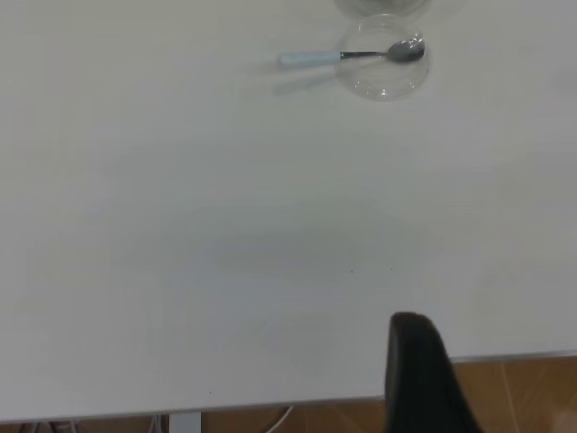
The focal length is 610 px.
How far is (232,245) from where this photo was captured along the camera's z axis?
0.498 m

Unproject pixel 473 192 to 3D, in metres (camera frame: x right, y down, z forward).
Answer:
(0.155, -0.020, 0.514)

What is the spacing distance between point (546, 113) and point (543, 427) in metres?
0.865

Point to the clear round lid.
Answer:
(388, 72)

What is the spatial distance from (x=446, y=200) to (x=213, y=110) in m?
0.220

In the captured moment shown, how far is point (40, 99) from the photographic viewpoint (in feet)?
1.840

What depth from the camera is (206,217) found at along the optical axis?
0.509m

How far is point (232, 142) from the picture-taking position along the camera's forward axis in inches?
21.23

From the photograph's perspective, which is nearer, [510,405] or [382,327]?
[382,327]

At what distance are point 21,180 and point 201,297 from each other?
0.191 meters

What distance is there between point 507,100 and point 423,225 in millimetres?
150

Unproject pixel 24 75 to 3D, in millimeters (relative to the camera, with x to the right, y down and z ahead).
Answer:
(-246, -132, 572)

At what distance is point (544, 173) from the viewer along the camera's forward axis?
0.520 metres

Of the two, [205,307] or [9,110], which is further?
[9,110]

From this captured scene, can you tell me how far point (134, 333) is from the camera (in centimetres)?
46.9

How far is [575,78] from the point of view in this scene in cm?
56.0

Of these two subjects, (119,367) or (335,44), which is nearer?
(119,367)

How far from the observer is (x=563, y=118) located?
0.542 meters

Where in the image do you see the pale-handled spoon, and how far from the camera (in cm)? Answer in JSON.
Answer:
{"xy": [355, 56], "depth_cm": 57.3}
